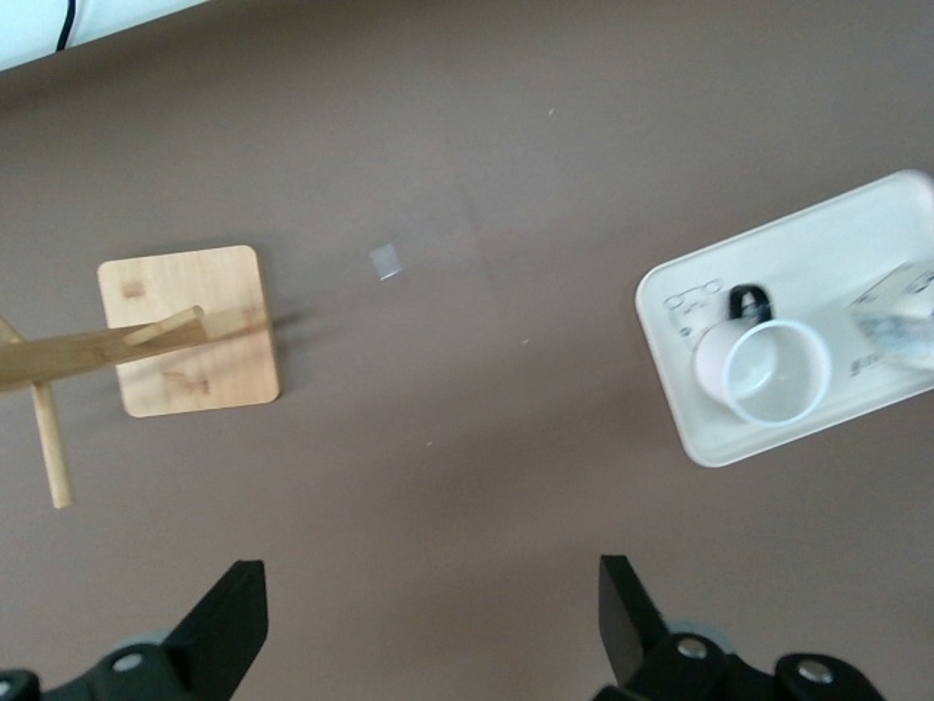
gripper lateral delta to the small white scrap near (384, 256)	left: 0.077 metres
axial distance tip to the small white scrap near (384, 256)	0.413 metres
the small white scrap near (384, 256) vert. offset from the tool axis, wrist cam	up: 0.127 metres
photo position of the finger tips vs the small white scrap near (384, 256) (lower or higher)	lower
